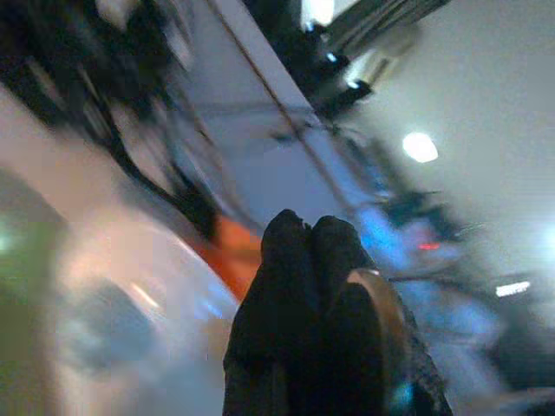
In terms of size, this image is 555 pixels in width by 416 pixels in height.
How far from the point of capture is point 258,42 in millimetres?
533

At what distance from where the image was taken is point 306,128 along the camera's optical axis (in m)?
0.539

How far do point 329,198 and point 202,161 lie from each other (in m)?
0.204

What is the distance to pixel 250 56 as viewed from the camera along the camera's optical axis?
537 millimetres

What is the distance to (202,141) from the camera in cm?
54.3

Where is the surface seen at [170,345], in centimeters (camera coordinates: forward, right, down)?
(23.0, -7.1, 8.7)

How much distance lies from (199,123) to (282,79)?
143mm

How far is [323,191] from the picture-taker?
1.795 feet

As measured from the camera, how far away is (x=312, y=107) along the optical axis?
532mm

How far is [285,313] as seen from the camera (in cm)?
6.2

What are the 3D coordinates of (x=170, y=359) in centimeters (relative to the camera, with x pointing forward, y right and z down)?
(22.7, -7.0, 9.5)

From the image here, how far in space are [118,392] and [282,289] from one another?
179 millimetres

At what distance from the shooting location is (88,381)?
0.593 feet

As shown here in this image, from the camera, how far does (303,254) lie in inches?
2.97

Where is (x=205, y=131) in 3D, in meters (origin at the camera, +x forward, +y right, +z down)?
(0.543, -0.114, -0.124)
